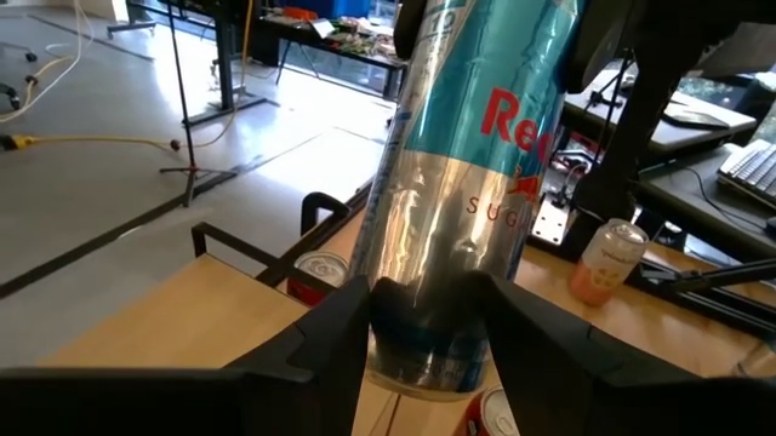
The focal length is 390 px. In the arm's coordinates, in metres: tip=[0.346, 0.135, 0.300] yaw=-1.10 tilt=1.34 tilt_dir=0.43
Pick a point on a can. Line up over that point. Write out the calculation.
Can: at (449, 217)
Where the gripper would land: (427, 290)
Error right in the image ≈ 0.001 m
Error up in the image ≈ 0.009 m
Image right, in the arm's axes = (cos(yaw), sin(yaw)) = (cos(-1.10), sin(-1.10)) = (0.454, -0.891)
Image up, in the arm's axes = (-sin(yaw), cos(yaw)) = (0.891, 0.454)
Move = error right × image right + error up × image up = 0.001 × (0.454, -0.891) + 0.009 × (0.891, 0.454) = (0.008, 0.003) m
New position = tip + move = (0.346, 0.135) + (0.008, 0.003) = (0.354, 0.138) m
Distance to move = √(0.008² + 0.003²) = 0.009 m
Lined up already (within 0.02 m)? 0.009 < 0.02, so yes
